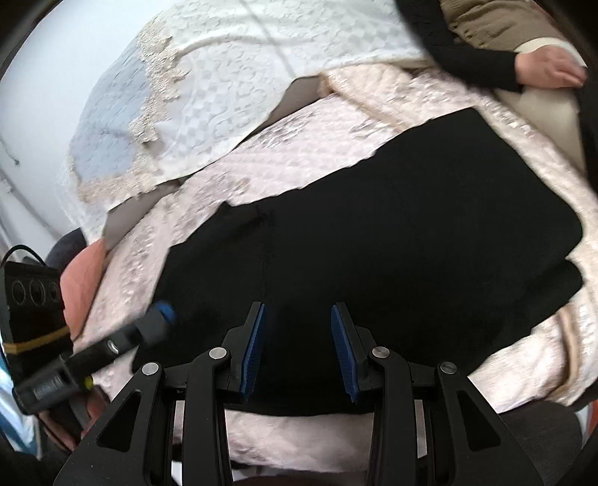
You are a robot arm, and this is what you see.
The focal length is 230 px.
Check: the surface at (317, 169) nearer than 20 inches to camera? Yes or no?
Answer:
yes
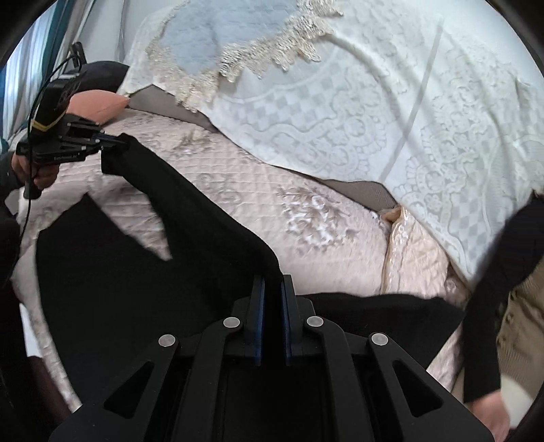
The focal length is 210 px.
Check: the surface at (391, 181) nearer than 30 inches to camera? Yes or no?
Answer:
yes
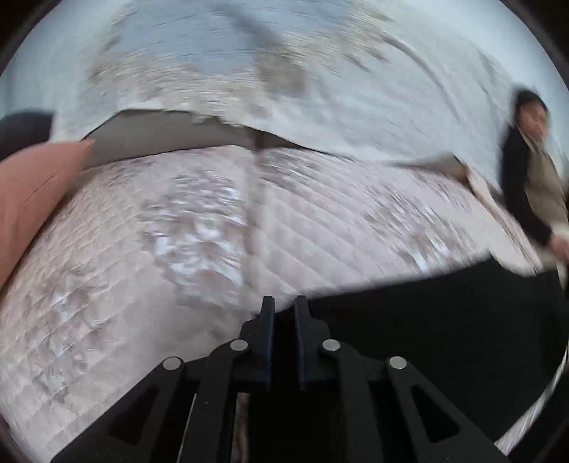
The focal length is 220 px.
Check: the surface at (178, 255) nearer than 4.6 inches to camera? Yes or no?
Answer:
no
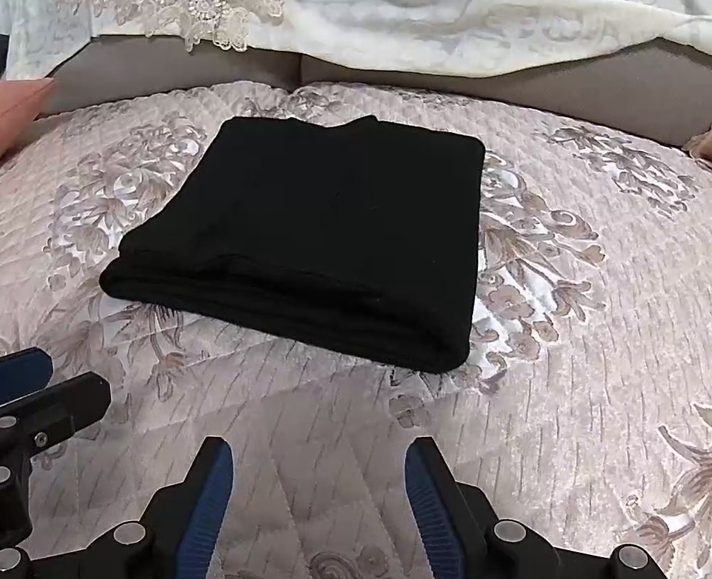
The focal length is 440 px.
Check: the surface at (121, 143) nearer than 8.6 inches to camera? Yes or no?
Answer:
no
